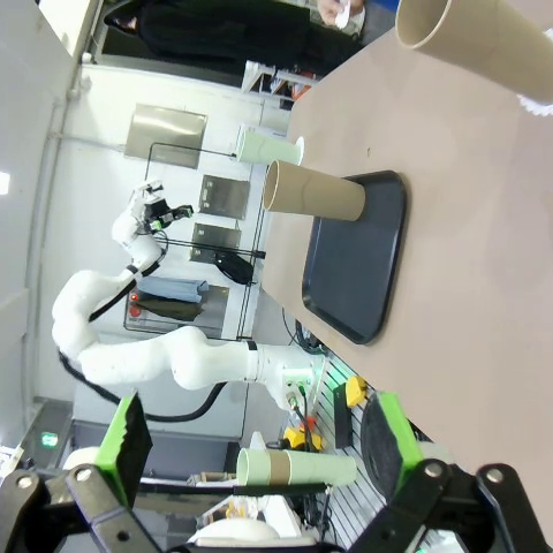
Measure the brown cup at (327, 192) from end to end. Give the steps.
True size ~ 16.7 cm
Endpoints: (265, 184), (364, 197)
Apparent size = sqrt((364 - 265)**2 + (197 - 184)**2) = 100 px
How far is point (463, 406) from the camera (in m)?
0.384
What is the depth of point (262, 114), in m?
4.294
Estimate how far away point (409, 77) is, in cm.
55.8
